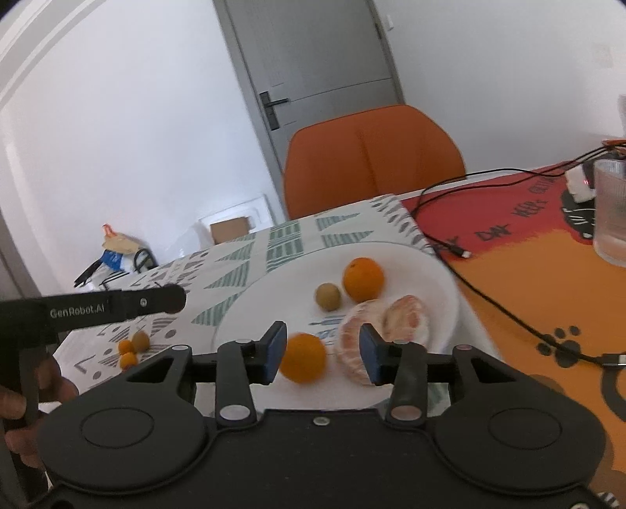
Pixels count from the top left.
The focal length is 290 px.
If I poke the plate at x=423, y=269 on its left side, will it slide toward the centre of the photo? Format: JSON
=> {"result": "no"}
If the plate at x=423, y=269 were pushed sideways toward the image's middle, would it go left or right? Format: JSON
=> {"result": "left"}
